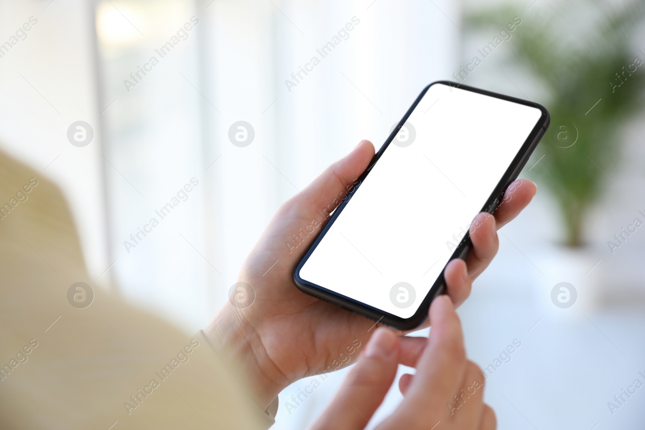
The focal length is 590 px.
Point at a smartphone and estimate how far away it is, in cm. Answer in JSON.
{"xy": [421, 203], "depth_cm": 29.4}
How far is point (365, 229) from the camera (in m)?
0.295
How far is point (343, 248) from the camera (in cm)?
29.3
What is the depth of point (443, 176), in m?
0.300
